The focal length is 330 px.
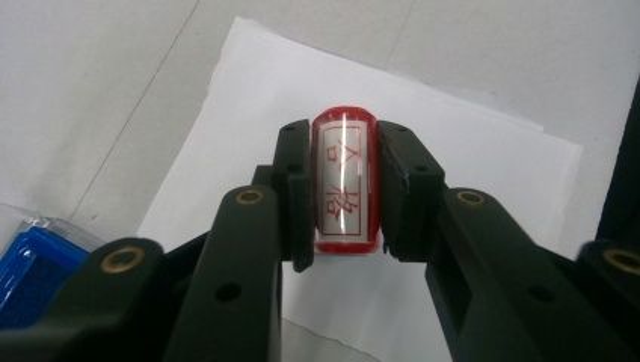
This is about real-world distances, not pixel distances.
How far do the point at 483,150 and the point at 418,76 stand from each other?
0.141 ft

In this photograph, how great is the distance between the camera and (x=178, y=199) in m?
0.134

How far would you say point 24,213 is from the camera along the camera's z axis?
13.1 cm

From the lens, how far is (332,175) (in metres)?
0.105

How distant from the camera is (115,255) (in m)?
0.063

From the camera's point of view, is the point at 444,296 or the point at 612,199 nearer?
the point at 444,296

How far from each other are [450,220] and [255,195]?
46 millimetres

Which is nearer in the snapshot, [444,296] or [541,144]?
[444,296]

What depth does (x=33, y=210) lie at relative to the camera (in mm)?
132

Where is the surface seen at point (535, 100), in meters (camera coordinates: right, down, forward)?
(0.097, -0.036, 0.146)

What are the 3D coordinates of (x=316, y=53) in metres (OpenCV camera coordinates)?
(-0.002, -0.057, 0.147)

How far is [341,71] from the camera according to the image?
5.73 inches

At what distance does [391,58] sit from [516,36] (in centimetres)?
6.1

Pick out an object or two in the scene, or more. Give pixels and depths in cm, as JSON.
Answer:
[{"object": "red stamp", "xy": [344, 181], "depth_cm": 10.4}]

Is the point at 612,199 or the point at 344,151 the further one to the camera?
the point at 612,199

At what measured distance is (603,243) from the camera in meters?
0.066

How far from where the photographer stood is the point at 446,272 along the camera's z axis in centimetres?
7.9

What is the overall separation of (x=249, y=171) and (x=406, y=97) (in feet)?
0.247
